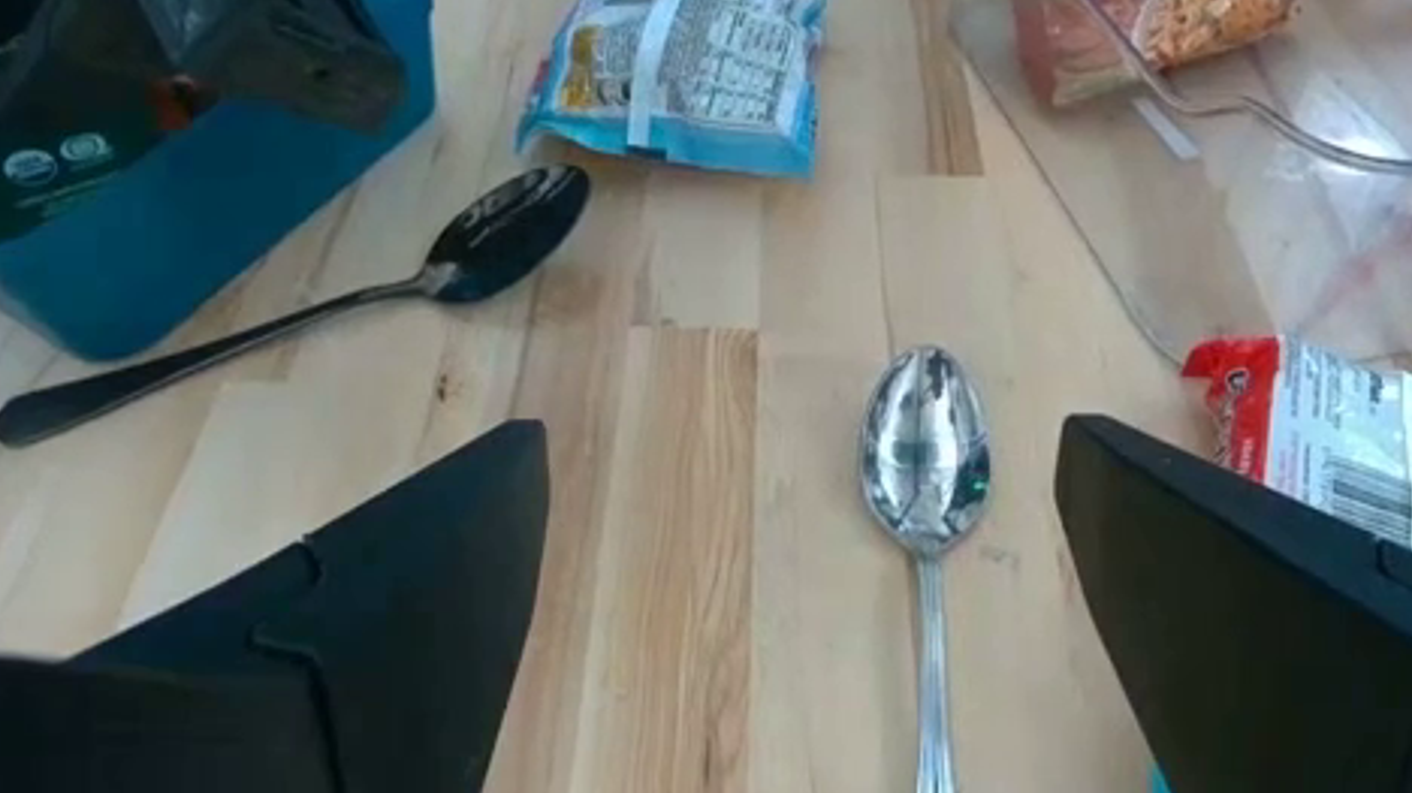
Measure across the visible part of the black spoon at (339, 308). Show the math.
True size ≈ 19.2 cm
Edge pixels: (31, 445), (588, 198)
Apparent size = sqrt((588 - 31)^2 + (445 - 198)^2) = 609 px
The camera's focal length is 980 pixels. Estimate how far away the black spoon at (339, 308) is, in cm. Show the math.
Depth = focal length * true size / apparent size = 980 * 19.2 / 609 = 30.9 cm
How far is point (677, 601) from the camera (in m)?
0.273
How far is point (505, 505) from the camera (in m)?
0.087
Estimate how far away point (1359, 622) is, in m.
0.064
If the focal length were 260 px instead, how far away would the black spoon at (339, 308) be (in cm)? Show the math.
Depth = focal length * true size / apparent size = 260 * 19.2 / 609 = 8.2 cm
